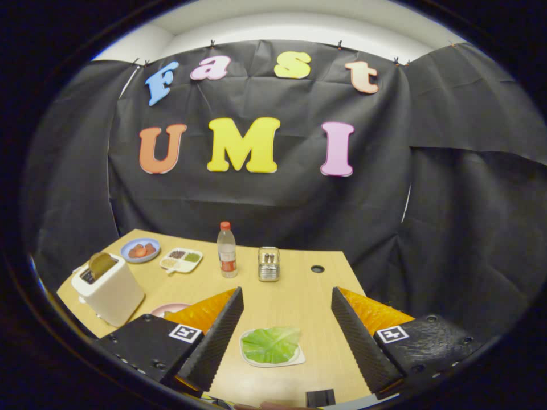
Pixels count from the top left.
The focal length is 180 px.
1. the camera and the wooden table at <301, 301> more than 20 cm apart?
yes
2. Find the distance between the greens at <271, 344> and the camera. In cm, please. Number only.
30.7
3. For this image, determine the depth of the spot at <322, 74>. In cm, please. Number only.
70.1
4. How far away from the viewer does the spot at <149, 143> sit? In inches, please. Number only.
31.7
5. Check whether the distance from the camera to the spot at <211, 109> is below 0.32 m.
no
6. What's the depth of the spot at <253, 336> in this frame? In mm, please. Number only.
331
